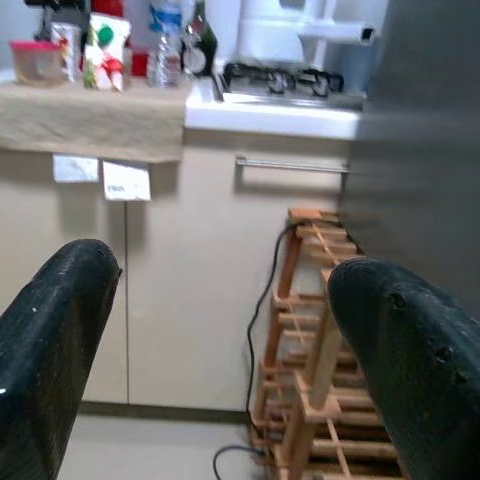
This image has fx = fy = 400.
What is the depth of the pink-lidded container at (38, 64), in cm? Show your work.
Real size ≈ 7.4 cm
Edges: (14, 64), (62, 64)
Apparent size = 62 − 14 = 48 px
Distance = focal length × real size / apparent size = 400 × 7.4 / 48 = 61.7 cm
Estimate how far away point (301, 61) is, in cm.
84.6
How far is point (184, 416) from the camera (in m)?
0.958
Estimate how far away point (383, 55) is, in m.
0.534
